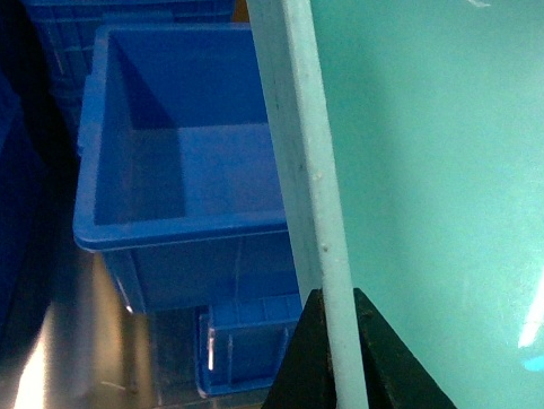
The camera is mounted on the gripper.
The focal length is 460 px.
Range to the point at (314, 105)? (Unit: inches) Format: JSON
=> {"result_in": 2.7}
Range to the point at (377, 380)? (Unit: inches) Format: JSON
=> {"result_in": 2.9}
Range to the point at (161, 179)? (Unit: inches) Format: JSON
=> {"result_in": 26.1}
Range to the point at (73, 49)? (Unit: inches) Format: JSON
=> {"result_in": 28.7}
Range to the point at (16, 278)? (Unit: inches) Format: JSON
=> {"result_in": 28.6}
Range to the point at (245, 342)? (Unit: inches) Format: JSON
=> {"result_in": 21.4}
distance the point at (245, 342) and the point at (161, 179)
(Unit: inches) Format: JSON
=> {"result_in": 10.4}
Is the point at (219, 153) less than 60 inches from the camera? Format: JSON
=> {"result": true}
